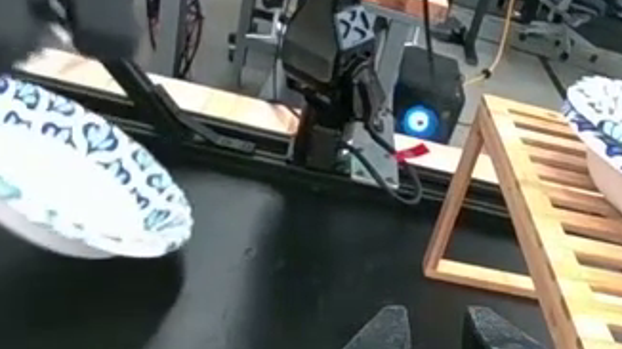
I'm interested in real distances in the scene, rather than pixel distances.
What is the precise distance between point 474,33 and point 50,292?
12.414 feet

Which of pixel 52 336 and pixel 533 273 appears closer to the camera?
pixel 533 273

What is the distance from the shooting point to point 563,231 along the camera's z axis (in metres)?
0.321

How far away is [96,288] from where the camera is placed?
0.451m

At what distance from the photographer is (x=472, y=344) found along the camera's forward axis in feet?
0.292

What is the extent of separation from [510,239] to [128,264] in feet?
1.219

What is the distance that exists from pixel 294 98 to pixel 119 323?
28.2cm

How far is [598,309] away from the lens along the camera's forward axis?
0.815 ft

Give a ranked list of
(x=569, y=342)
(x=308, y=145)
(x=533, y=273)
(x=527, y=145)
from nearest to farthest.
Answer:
(x=569, y=342)
(x=533, y=273)
(x=527, y=145)
(x=308, y=145)

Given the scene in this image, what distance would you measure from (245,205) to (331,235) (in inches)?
3.32

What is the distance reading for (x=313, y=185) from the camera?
0.639 m

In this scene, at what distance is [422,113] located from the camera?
1.977 meters

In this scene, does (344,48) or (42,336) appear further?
(344,48)

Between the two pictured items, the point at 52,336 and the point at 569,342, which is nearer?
the point at 569,342

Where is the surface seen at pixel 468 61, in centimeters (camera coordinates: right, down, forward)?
(93.9, -66.4, 369.0)

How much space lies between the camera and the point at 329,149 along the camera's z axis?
0.629m

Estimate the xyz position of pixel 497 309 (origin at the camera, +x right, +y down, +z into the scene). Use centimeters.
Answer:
(16.1, 11.7, 51.8)

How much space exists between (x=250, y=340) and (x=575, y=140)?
0.892ft

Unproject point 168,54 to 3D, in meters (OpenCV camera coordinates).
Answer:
(-0.369, -0.314, 1.754)

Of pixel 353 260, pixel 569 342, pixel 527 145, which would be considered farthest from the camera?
pixel 353 260

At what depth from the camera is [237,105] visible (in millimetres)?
760

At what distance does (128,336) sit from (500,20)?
4052 millimetres

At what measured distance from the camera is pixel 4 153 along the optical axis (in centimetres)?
47.9
